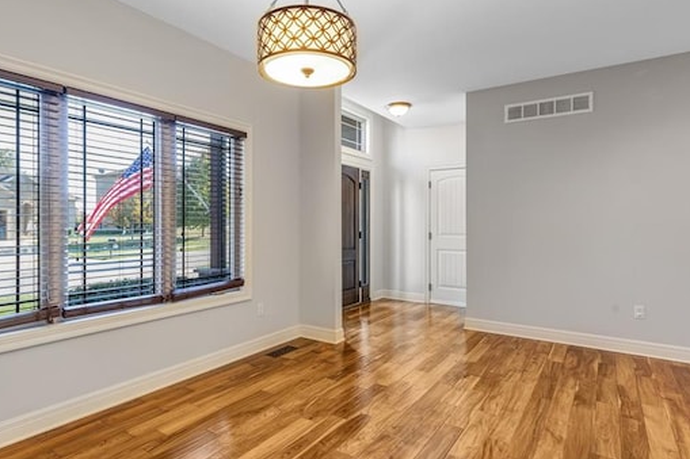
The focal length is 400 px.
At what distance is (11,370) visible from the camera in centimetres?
224

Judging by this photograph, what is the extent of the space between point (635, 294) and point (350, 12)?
367 cm

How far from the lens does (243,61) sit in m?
3.71

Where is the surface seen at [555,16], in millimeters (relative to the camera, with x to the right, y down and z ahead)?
(1570, -1595, 3004)

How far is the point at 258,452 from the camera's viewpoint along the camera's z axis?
216 centimetres

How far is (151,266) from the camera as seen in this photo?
3.06m

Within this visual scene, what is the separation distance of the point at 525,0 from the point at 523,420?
2.82 metres

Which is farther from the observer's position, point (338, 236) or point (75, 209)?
point (338, 236)

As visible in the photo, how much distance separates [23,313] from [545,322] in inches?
179

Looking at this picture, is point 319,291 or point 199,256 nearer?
point 199,256

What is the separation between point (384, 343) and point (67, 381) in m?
2.77

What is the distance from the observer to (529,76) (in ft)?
13.9

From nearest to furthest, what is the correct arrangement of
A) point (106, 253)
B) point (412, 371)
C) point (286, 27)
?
point (286, 27)
point (106, 253)
point (412, 371)

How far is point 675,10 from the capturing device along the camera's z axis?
9.63 feet

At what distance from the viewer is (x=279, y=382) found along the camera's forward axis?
3117mm

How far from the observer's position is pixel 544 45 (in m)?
3.49

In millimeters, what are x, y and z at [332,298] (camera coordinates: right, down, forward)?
(-134, 729, 4173)

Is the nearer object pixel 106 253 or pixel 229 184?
pixel 106 253

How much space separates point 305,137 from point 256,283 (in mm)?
1661

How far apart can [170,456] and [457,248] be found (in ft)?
15.9

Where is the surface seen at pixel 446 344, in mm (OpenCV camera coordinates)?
(1049, 1195, 4129)

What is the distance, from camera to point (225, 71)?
140 inches

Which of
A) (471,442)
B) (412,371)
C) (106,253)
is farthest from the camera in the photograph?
(412,371)
